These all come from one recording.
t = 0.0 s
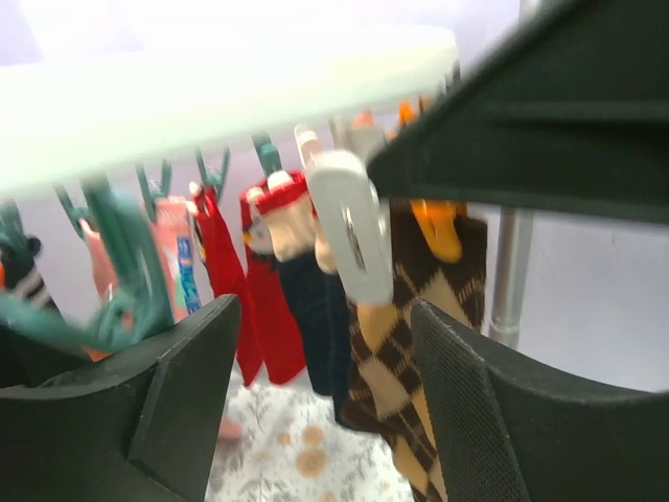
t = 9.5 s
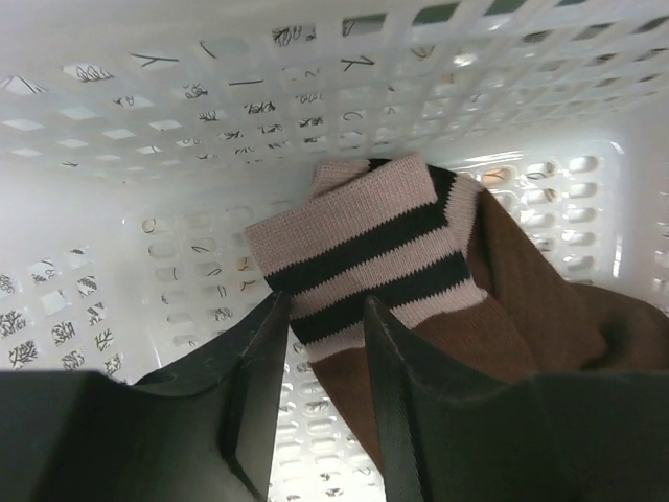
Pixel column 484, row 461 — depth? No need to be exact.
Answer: approx. 2 inches
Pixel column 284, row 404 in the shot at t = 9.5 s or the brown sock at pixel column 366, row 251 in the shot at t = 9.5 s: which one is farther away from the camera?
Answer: pixel column 284, row 404 in the shot at t = 9.5 s
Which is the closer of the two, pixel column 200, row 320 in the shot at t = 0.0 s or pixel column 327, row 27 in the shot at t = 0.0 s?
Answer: pixel column 200, row 320 in the shot at t = 0.0 s
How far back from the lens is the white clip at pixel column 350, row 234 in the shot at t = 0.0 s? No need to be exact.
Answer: approx. 5 inches
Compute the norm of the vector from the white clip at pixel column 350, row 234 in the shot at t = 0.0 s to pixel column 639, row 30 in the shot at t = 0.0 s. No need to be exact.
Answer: approx. 3 inches
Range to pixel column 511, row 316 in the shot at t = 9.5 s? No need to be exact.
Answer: approx. 6 inches
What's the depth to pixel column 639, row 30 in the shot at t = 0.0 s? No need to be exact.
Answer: approx. 3 inches
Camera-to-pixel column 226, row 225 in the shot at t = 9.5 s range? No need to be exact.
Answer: approx. 6 inches
